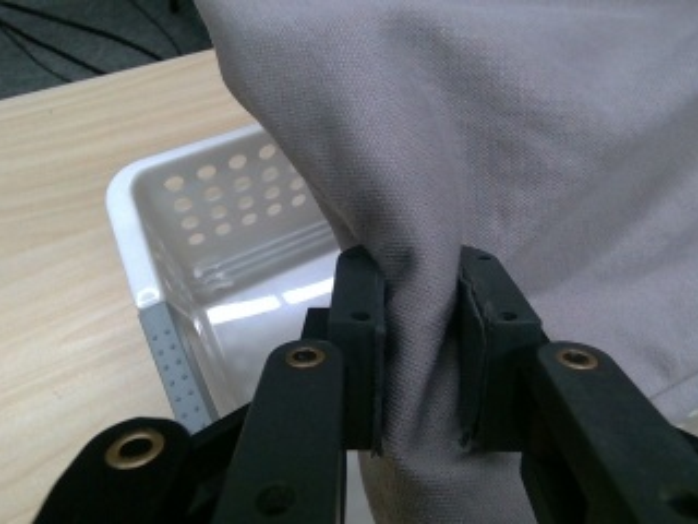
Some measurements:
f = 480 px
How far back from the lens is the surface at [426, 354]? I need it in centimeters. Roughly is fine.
9
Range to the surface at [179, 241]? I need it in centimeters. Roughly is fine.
25
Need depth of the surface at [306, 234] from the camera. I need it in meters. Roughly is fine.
0.28
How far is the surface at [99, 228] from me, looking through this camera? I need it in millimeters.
281
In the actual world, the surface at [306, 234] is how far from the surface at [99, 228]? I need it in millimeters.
119
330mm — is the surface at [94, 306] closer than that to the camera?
Yep.
